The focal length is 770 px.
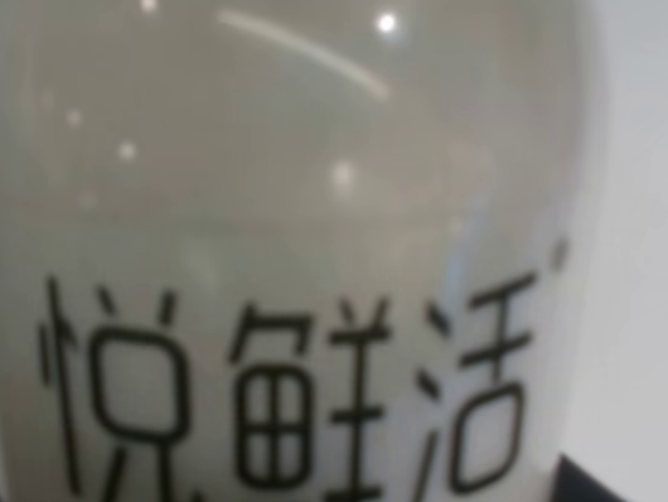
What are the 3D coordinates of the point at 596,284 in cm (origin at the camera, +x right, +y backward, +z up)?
(9.0, -27.0, -1.2)

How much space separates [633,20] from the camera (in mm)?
282

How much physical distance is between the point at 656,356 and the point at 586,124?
8.3 centimetres

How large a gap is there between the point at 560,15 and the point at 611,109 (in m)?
0.04

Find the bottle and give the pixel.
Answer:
(284, 194)

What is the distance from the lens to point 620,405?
0.27 meters

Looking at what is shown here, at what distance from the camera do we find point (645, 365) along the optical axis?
0.27m

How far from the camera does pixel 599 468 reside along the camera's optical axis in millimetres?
265

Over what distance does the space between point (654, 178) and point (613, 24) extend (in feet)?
0.19

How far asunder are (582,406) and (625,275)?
4.8 cm

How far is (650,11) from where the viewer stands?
0.28 meters

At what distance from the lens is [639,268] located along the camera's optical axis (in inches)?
10.72

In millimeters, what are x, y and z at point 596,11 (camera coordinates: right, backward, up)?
(93, -279, 84)

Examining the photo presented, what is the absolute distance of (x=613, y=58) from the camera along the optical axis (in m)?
0.28

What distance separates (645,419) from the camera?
0.27 m
